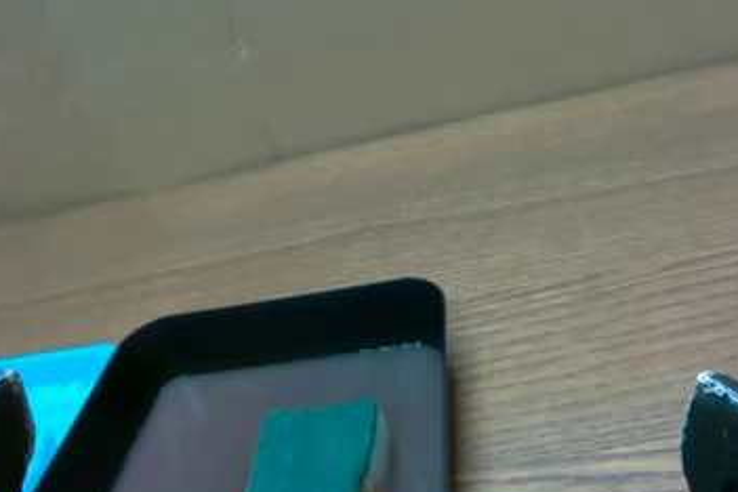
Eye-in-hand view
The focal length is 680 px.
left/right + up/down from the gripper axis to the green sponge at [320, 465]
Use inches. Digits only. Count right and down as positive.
[-0.6, 6.6]
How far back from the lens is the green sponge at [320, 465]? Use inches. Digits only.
11.4
